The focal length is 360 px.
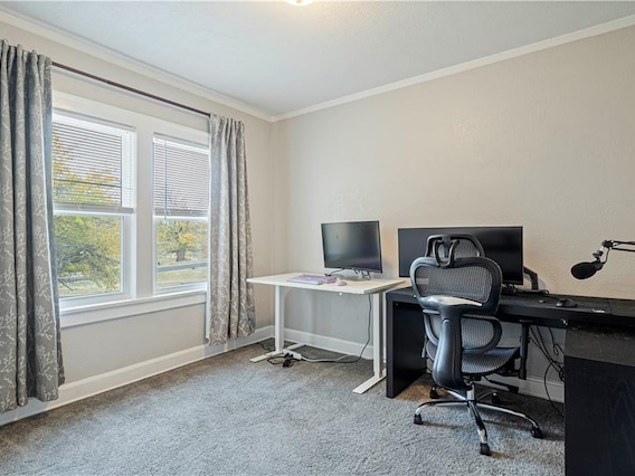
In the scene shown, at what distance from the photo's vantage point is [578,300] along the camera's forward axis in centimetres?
226

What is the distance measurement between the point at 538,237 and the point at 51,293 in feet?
10.9

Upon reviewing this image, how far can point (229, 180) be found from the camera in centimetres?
352

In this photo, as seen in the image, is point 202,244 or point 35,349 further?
point 202,244

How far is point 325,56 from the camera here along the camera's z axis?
8.90ft

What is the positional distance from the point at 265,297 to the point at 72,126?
2.42 m

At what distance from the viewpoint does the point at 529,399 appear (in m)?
2.51

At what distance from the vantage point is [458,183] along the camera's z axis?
292cm

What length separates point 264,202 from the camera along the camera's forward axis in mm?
4080

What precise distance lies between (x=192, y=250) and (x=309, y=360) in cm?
152

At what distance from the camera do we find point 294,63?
9.28ft

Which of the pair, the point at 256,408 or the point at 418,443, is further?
the point at 256,408

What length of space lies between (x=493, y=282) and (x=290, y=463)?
55.4 inches

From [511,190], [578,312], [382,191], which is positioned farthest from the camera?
[382,191]

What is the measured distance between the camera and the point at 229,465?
1.83 metres

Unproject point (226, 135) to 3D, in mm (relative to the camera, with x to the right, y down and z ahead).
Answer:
(-891, -1001, 3512)

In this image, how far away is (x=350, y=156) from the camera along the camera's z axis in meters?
3.56

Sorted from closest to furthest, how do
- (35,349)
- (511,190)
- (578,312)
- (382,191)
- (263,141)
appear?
(578,312) < (35,349) < (511,190) < (382,191) < (263,141)

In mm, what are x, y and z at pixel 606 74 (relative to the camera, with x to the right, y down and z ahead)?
(1905, -1080, 2341)

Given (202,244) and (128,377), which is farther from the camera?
(202,244)

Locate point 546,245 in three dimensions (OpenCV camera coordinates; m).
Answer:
(1.63, 0.05, 2.54)

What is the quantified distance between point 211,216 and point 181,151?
2.15 ft

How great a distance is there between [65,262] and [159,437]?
142 centimetres
